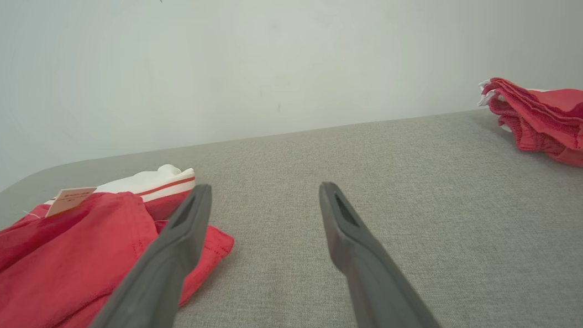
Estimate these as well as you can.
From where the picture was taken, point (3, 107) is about 660 mm away.
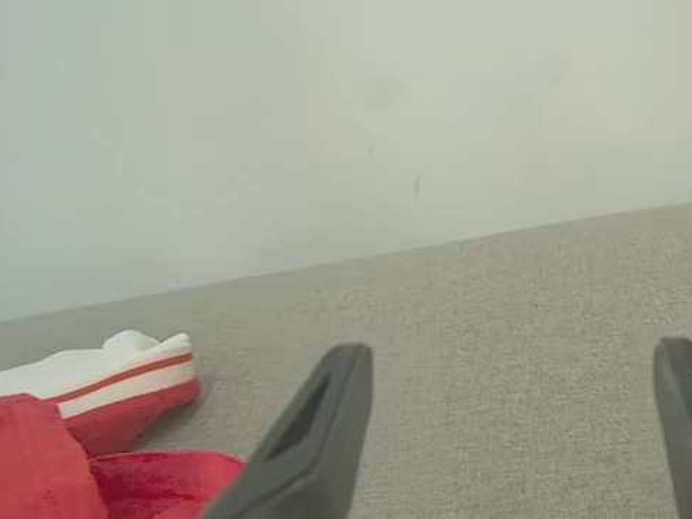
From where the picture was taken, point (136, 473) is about 266 mm away.
